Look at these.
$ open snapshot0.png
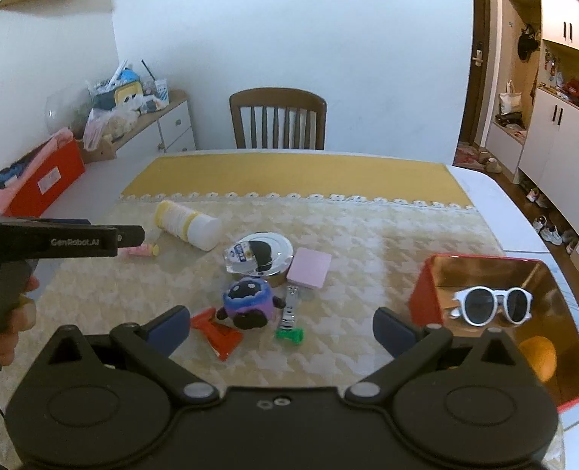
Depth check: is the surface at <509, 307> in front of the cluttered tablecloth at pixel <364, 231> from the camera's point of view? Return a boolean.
True

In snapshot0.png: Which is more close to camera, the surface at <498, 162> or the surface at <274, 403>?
surface at <274, 403>

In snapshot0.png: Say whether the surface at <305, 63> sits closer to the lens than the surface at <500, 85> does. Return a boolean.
True

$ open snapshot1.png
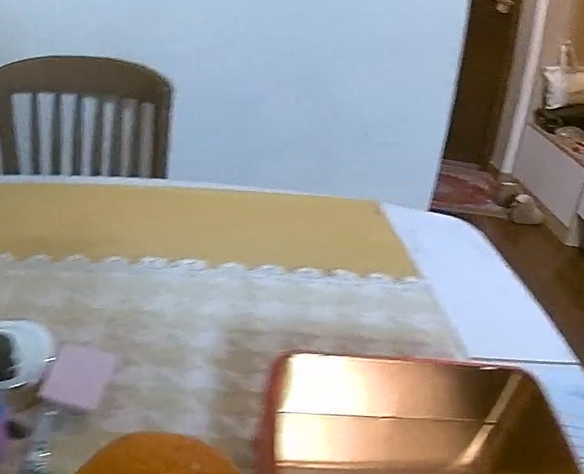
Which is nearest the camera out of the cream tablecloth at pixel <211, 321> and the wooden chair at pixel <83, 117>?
cream tablecloth

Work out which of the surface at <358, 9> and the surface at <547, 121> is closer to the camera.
surface at <358, 9>

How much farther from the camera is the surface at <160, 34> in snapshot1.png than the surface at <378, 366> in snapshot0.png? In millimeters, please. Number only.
960

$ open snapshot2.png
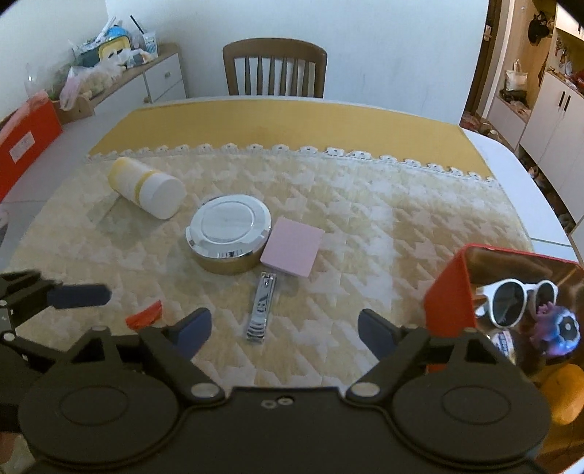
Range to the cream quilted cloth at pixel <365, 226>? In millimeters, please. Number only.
254

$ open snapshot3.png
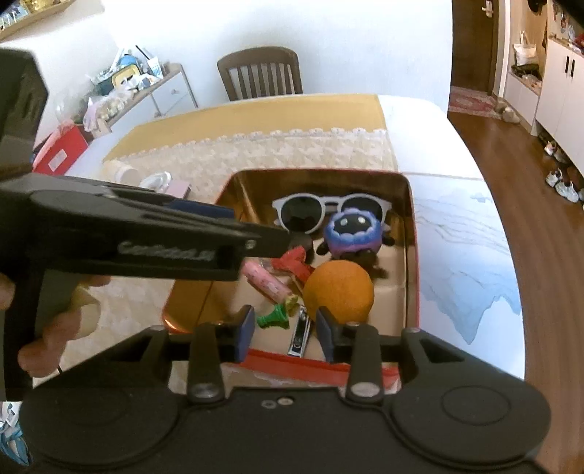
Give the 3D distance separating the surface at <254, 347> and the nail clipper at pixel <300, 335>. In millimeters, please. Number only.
42

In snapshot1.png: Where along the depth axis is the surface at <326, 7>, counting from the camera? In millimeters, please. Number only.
1229

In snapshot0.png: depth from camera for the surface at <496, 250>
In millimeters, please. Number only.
344

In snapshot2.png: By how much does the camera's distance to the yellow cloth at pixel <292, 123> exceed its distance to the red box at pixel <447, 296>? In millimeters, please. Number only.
208

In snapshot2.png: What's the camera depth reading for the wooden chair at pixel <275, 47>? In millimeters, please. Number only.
802

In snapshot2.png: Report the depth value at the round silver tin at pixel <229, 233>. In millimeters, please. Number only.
220

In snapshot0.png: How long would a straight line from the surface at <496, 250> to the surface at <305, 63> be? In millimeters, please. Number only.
1022

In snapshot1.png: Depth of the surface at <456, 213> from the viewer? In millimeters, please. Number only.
2647

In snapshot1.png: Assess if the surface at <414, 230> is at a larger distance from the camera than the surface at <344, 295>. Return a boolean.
True

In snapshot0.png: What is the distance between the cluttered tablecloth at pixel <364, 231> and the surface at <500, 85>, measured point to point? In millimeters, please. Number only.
2962

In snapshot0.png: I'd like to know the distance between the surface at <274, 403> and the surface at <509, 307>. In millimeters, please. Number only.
324

